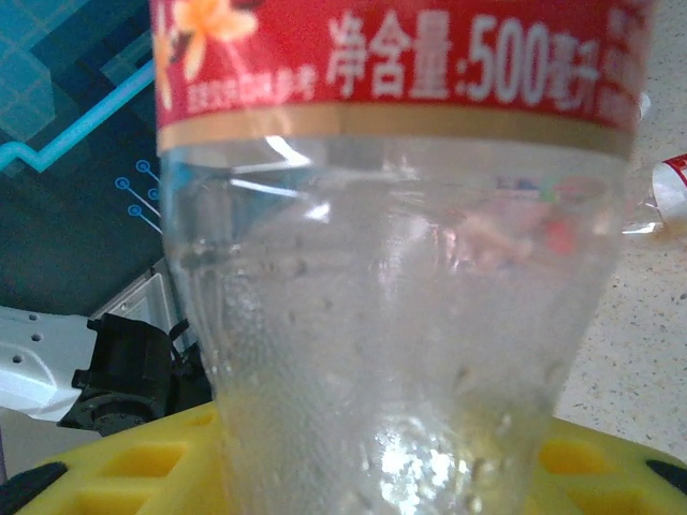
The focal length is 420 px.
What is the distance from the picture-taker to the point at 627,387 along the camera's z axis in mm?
273

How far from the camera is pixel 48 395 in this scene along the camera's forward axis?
283 millimetres

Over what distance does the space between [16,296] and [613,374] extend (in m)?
0.719

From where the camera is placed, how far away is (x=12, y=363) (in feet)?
0.885

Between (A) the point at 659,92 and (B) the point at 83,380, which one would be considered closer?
(B) the point at 83,380

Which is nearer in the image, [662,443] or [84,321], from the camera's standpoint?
[662,443]

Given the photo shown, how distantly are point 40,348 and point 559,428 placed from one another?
325mm

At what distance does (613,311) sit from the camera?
30.4 centimetres

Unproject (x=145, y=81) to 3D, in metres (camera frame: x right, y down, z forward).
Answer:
(-0.245, -0.222, 0.510)

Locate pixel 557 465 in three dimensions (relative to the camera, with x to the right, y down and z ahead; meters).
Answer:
(0.035, 0.034, 0.069)

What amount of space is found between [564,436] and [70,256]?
67.5 cm

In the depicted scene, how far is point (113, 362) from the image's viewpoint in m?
0.309

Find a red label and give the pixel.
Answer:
(397, 64)

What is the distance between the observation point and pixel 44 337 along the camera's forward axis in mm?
290

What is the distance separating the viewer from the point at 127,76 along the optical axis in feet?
1.640

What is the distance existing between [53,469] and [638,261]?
369 mm

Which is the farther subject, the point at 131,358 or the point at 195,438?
the point at 131,358

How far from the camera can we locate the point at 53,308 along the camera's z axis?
623 mm
